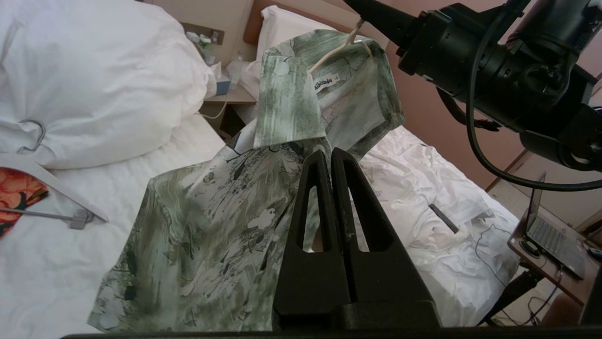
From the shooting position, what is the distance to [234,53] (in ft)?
6.710

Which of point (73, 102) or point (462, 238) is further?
point (462, 238)

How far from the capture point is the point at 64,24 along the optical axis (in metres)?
0.790

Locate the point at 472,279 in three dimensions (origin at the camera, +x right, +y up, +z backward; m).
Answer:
(0.656, -0.401, -1.143)

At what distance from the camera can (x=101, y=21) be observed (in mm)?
876

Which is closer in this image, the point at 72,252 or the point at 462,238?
the point at 72,252

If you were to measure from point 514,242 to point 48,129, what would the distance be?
1.543 meters

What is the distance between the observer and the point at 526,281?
1302 millimetres

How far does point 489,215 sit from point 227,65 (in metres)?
1.797

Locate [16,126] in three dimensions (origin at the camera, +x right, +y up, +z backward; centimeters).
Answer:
(-69.2, 11.5, -73.7)

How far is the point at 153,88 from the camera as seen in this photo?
95.4cm

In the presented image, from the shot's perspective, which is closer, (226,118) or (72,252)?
(72,252)

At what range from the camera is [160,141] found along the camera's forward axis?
1.028m

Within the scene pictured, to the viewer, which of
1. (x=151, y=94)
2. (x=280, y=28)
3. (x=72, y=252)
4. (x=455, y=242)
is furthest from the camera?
(x=280, y=28)

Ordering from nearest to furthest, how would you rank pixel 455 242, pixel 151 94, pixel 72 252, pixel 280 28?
pixel 72 252 → pixel 151 94 → pixel 455 242 → pixel 280 28

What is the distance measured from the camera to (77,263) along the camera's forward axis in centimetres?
67.5

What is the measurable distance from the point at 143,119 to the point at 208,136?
1.096 ft

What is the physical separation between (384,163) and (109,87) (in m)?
1.036

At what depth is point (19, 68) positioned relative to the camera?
721 mm

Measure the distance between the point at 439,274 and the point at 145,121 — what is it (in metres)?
1.149

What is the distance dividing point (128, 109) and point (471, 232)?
140.5 centimetres

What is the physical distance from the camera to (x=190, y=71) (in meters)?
1.138

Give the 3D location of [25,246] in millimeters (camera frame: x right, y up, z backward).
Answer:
(-601, -159, -662)
